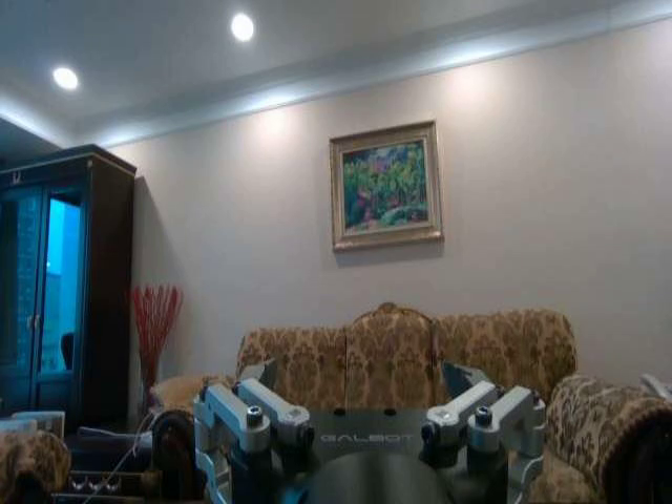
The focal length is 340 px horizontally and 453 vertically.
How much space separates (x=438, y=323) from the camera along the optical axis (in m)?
2.017

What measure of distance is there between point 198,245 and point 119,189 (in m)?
0.753

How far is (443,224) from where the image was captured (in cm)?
233.8

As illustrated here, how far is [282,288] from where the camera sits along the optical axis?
254.6cm

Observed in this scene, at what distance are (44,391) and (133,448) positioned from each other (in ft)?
4.193

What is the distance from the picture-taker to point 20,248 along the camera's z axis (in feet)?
8.922

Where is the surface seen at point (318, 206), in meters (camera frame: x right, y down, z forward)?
(-0.146, -0.296, 2.561)

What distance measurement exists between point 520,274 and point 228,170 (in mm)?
2247

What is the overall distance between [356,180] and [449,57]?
0.943 metres

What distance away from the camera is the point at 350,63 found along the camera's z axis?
259.4 centimetres

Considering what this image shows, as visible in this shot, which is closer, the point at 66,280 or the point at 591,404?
the point at 591,404

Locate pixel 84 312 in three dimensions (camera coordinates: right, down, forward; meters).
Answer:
(-1.824, 0.287, 2.436)

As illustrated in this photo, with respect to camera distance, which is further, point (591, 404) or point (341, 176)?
point (341, 176)

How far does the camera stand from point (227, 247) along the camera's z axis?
2703 mm

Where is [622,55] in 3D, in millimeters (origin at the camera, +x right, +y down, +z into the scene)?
(1841, -991, 2186)

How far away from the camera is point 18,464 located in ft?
3.970

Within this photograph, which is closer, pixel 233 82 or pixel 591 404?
pixel 591 404

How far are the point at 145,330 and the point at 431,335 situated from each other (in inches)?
81.79

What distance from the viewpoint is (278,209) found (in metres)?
2.634

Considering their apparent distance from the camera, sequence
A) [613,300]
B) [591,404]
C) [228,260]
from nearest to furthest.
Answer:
1. [591,404]
2. [613,300]
3. [228,260]

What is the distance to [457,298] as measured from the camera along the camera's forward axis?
2258 millimetres

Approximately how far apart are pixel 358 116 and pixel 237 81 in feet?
3.381

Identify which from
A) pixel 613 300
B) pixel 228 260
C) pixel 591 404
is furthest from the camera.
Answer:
pixel 228 260
